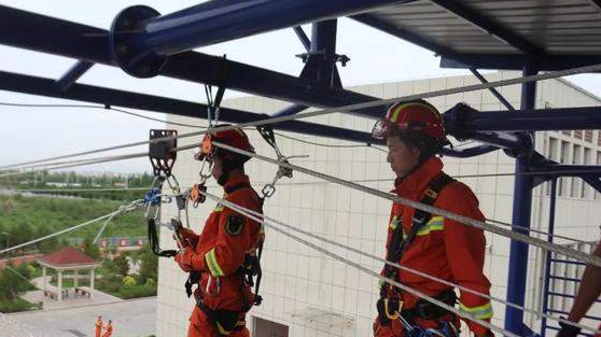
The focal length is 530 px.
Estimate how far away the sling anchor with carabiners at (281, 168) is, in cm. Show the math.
Edges: (264, 125), (269, 198)
Physical span: about 33.4 cm
Span in pixels = sqrt((269 - 264)^2 + (198 - 125)^2) = 73 px
Depth = focal length * physical span / span in pixels = 530 * 33.4 / 73 = 242.5 cm
